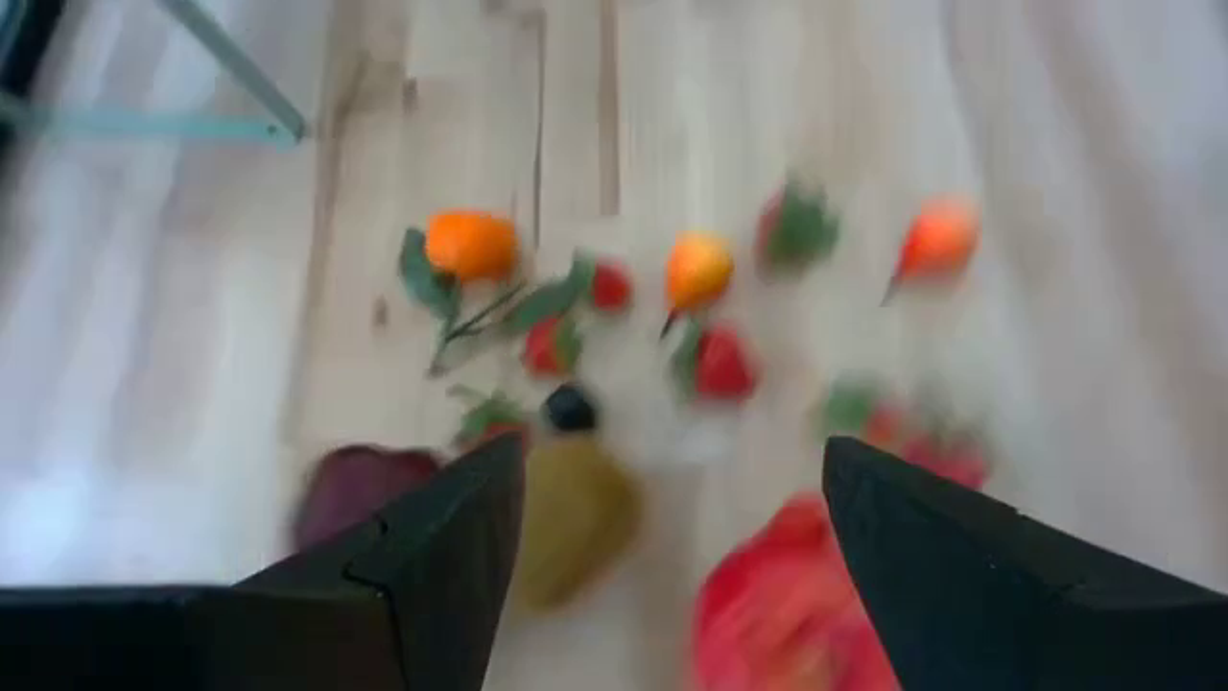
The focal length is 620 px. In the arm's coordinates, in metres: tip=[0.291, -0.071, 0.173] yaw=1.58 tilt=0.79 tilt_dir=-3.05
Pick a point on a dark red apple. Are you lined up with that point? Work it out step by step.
Dark red apple: at (365, 476)
Spot straight below the gripper: (681, 565)
Error right in the image: about -0.115 m
Error up in the image: about 0.027 m
Image right, in the arm's axes = (cos(yaw), sin(yaw)) = (cos(1.58), sin(1.58)) = (-0.009, 1.000)
Image up, in the arm's axes = (-sin(yaw), cos(yaw)) = (-1.000, -0.009)
Move = error right * image right + error up * image up = -0.115 * (-0.009, 1.000) + 0.027 * (-1.000, -0.009) = (-0.026, -0.115) m
Target = tip + move = (0.291, -0.071) + (-0.026, -0.115) = (0.265, -0.186) m
Distance to move = sqrt((-0.026)^2 + (-0.115)^2) = 0.118 m
Lined up (within 0.02 m)? 0.118 >= 0.02, so no
